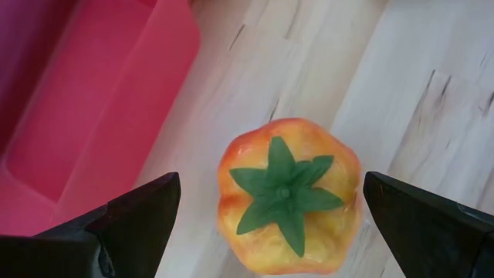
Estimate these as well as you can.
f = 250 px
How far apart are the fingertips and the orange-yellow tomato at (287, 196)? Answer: ~0.3 in
